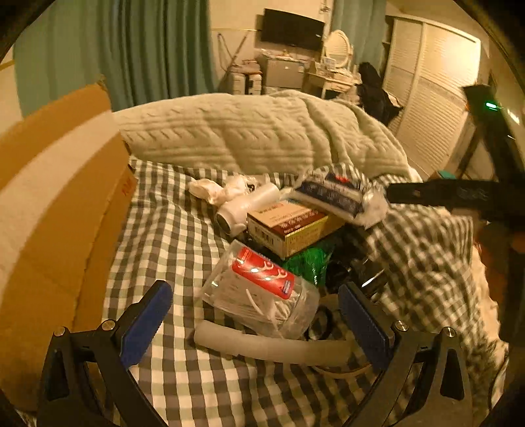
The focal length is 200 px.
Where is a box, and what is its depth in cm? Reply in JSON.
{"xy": [287, 227], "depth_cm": 17.5}
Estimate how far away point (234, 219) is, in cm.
24.4
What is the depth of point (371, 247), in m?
0.223
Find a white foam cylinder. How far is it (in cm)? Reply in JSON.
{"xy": [225, 340], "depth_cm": 13.3}
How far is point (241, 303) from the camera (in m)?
0.142
